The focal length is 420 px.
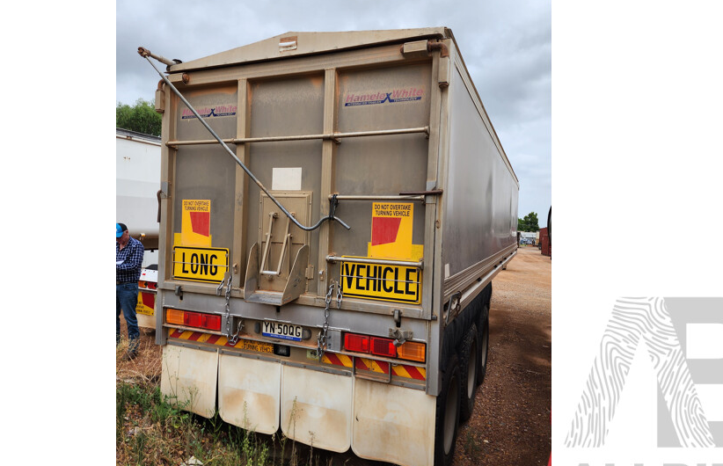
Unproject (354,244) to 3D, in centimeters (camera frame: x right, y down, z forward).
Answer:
(-5, 8, 298)

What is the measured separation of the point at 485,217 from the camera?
222 inches

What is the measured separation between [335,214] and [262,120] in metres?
0.99

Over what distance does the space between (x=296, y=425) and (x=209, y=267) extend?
1404mm

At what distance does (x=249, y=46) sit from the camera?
10.6 ft

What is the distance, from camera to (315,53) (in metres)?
3.02

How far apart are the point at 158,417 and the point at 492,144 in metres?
4.99

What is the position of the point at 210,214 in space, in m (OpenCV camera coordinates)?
(-1.25, -0.15, 3.38)

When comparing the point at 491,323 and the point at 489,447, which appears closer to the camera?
the point at 489,447

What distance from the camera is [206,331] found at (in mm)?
3341

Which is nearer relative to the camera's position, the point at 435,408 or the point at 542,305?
the point at 435,408

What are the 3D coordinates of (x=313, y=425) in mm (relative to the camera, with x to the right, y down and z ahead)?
(-355, 1426, 3065)

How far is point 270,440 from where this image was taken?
11.1ft

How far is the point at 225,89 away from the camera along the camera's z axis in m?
3.36

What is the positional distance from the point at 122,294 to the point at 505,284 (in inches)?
519

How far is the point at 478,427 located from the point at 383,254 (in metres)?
2.53

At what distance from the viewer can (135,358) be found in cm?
505

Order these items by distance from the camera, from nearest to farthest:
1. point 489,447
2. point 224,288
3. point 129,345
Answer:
point 224,288 → point 489,447 → point 129,345

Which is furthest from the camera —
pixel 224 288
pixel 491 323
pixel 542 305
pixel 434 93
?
pixel 542 305

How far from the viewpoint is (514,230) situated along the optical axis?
11.8m

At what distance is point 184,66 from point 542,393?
5301 millimetres

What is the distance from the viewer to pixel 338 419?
301 centimetres

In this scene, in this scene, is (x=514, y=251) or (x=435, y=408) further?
(x=514, y=251)
